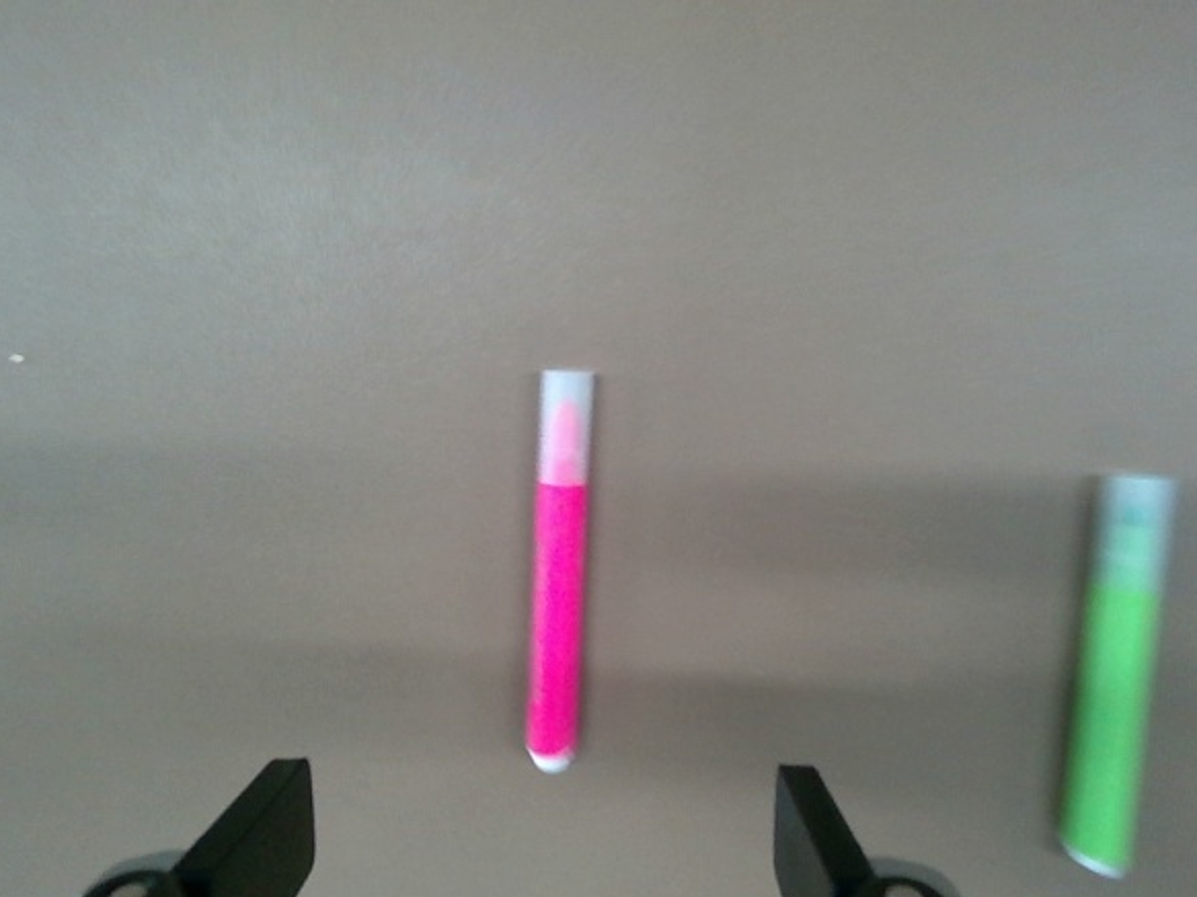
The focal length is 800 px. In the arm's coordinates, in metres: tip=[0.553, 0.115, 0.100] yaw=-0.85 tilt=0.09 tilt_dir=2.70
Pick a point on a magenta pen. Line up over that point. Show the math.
Magenta pen: pixel (561, 596)
Going straight down, the gripper lands at: (594, 627)
Error right in the image ≈ -0.010 m
Error up in the image ≈ 0.013 m
Image right, in the arm's axes = (cos(yaw), sin(yaw)) = (cos(-0.85), sin(-0.85)) = (0.660, -0.751)
Image up, in the arm's axes = (-sin(yaw), cos(yaw)) = (0.751, 0.660)
Move = error right × image right + error up × image up = -0.010 × (0.660, -0.751) + 0.013 × (0.751, 0.660) = (0.003, 0.016) m
New position = tip + move = (0.553, 0.115) + (0.003, 0.016) = (0.556, 0.131) m
Length of the move = √(0.003² + 0.016²) = 0.016 m
Lined up already (within 0.02 m)? 0.016 < 0.02, so yes
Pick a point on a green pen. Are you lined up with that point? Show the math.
Green pen: pixel (1117, 680)
Going straight down, the gripper lands at: (594, 627)
Error right in the image ≈ 0.167 m
Error up in the image ≈ -0.015 m
Image right, in the arm's axes = (cos(yaw), sin(yaw)) = (cos(-0.85), sin(-0.85)) = (0.660, -0.751)
Image up, in the arm's axes = (-sin(yaw), cos(yaw)) = (0.751, 0.660)
Move = error right × image right + error up × image up = 0.167 × (0.660, -0.751) + (-0.015) × (0.751, 0.660) = (0.099, -0.135) m
New position = tip + move = (0.553, 0.115) + (0.099, -0.135) = (0.652, -0.020) m
Length of the move = √(0.099² + (-0.135)²) = 0.167 m
Lined up (within 0.02 m)? 0.167 ≥ 0.02, so no
